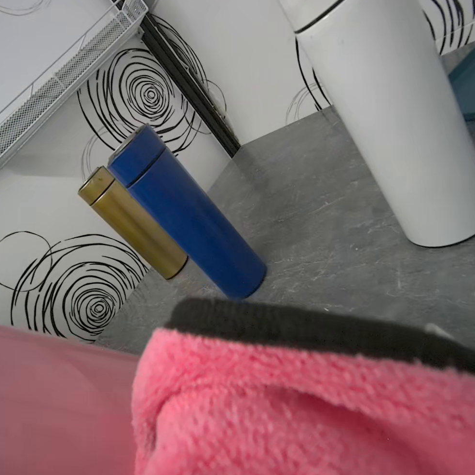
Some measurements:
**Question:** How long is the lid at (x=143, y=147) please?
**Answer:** 6.1 cm

